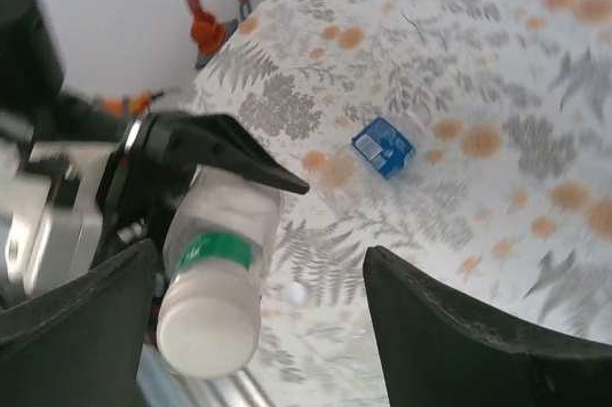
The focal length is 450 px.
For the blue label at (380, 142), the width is 61 mm.
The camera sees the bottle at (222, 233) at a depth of 212 mm.
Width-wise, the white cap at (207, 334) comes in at 38 mm.
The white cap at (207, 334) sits 168 mm from the camera.
